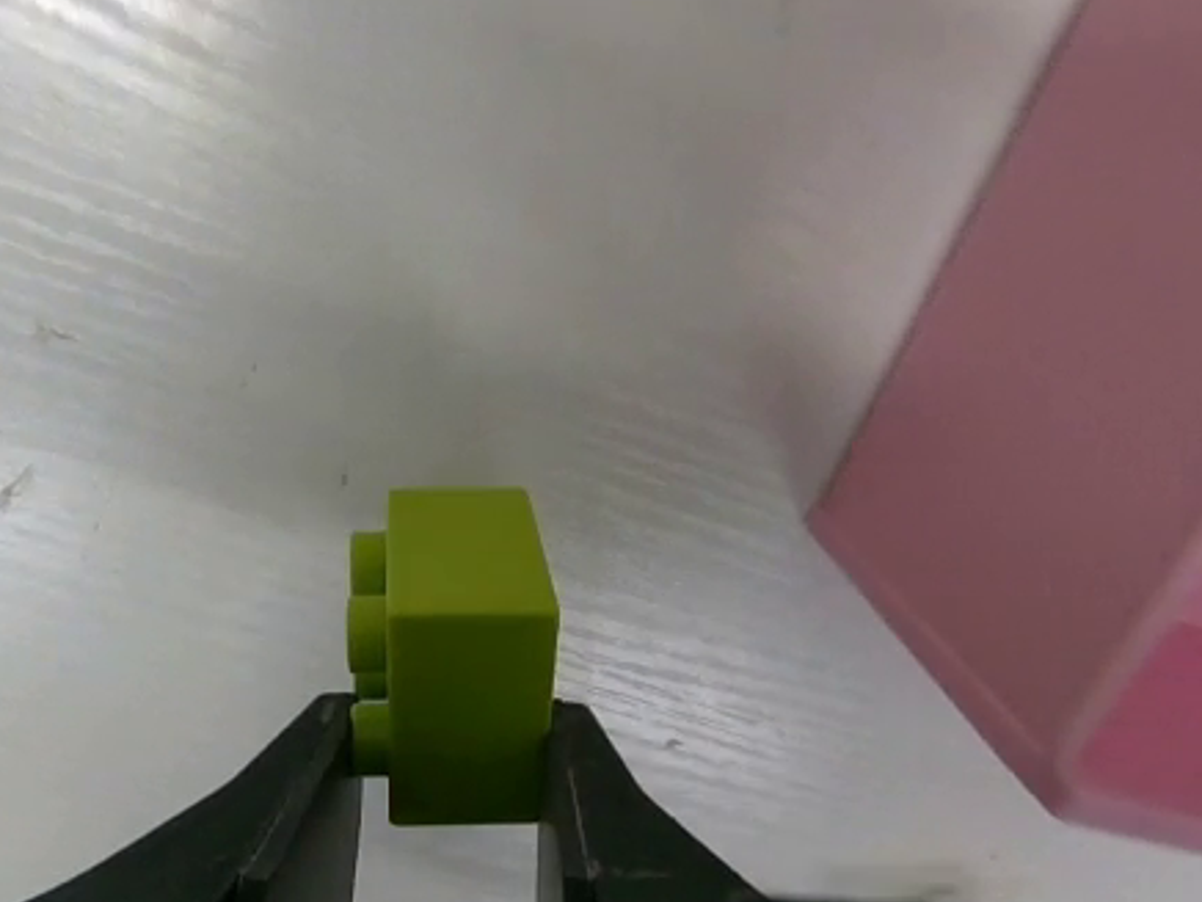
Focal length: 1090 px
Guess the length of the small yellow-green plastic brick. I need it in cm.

4.6 cm.

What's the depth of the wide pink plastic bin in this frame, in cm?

12.3 cm.

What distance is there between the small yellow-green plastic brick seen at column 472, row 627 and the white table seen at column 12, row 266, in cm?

8.4 cm.

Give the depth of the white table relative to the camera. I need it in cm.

14.9 cm.

